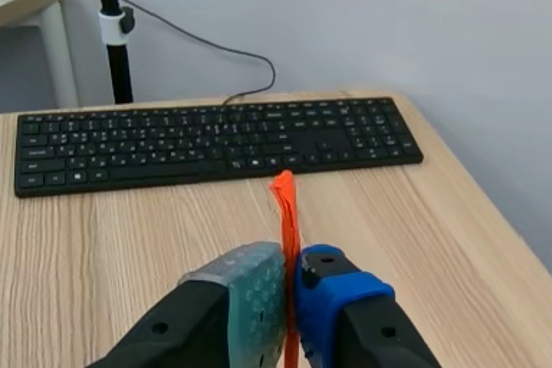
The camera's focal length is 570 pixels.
The object referred to as the keyboard is roughly 416 mm long.
The distance from the camera to the keyboard comes out to 567 mm.
